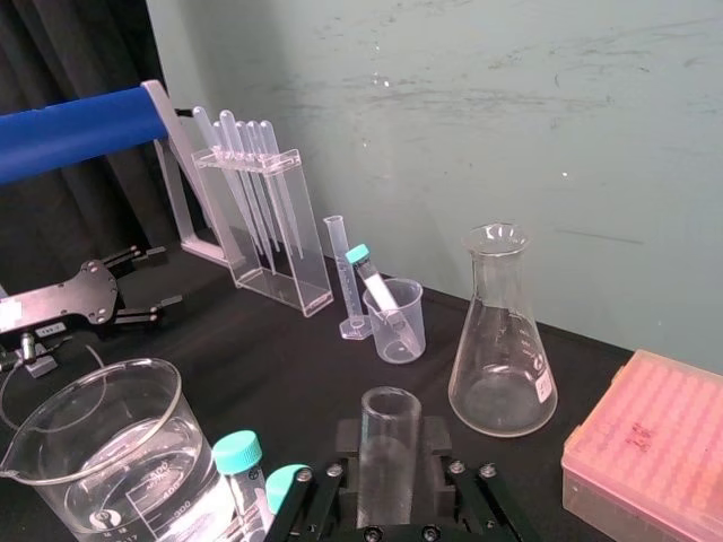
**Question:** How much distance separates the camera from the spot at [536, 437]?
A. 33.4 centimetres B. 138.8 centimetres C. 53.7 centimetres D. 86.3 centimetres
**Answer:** A.

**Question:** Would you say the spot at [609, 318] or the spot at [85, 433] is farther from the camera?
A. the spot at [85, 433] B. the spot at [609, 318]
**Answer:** B.

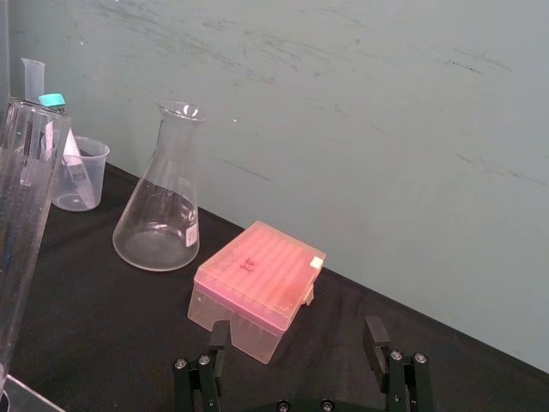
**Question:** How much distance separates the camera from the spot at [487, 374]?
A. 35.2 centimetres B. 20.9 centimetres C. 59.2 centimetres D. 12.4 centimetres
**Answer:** A.

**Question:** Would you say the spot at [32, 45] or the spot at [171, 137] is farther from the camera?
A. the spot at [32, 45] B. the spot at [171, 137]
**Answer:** A.

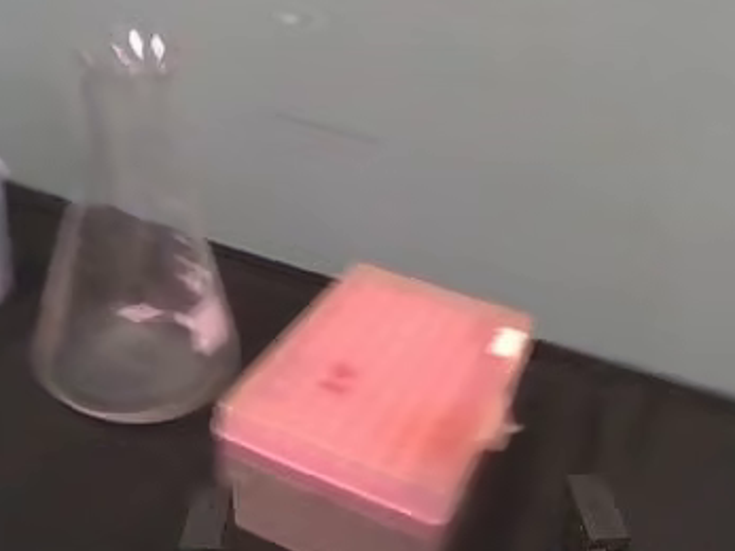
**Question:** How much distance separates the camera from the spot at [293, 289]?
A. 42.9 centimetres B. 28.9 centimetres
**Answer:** A.

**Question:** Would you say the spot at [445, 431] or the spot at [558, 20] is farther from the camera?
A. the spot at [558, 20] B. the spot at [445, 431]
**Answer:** A.

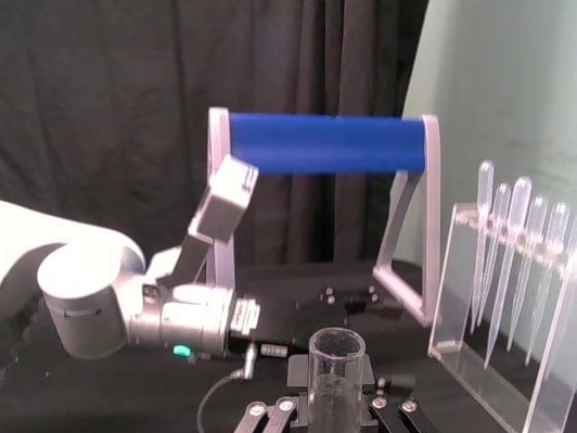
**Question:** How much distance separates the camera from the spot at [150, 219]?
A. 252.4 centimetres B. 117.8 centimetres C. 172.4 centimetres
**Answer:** B.

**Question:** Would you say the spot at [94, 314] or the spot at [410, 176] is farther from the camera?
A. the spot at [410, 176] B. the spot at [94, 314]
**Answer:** A.

